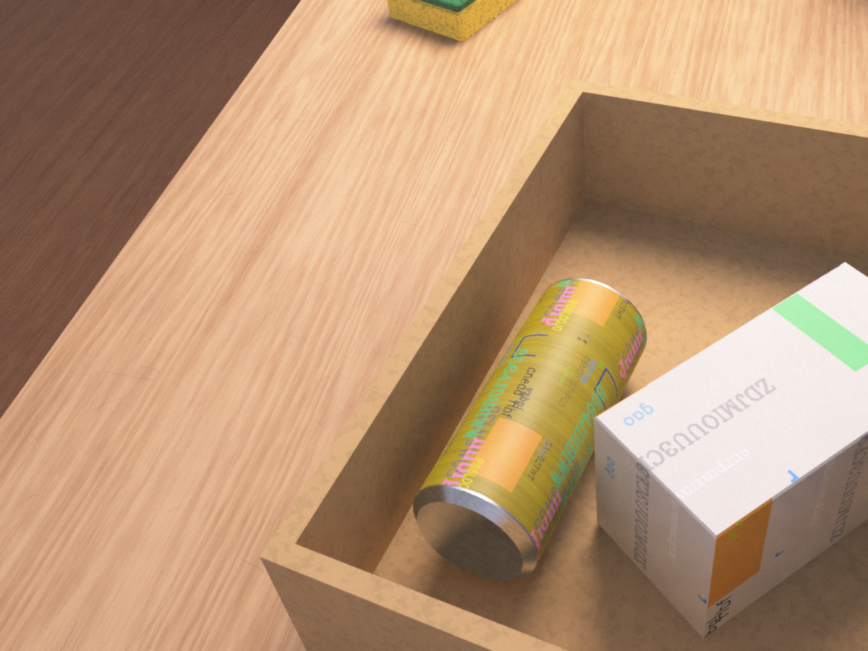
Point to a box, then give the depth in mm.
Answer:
[743,453], 354 mm

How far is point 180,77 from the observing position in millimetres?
1939

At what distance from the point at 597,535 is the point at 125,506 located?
0.708 feet

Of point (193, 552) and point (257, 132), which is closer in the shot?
point (193, 552)

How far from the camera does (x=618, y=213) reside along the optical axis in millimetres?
556

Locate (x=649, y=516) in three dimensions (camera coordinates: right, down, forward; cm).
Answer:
(7.9, 7.0, 37.4)

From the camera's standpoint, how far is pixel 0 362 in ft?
4.823

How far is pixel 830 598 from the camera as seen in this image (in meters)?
0.390

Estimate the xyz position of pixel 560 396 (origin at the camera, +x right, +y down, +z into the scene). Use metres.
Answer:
(0.051, 0.029, 0.406)

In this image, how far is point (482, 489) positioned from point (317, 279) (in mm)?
219

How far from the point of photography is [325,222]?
589 millimetres

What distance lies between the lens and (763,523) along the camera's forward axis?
34.9 cm

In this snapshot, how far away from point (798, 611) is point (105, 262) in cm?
138.7

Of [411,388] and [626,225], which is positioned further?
[626,225]

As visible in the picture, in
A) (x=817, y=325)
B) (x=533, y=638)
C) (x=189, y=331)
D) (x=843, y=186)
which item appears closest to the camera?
(x=533, y=638)

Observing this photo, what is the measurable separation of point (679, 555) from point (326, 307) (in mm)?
246

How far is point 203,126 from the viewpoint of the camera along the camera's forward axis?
1.814 metres

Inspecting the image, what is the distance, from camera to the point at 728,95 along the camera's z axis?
24.43 inches
